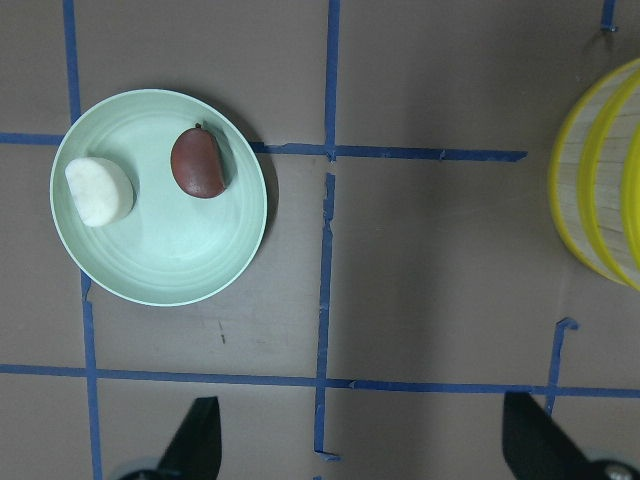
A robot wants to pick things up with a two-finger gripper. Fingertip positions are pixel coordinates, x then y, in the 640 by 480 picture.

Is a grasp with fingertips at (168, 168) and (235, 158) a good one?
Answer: Yes

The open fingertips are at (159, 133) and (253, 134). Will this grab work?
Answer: No

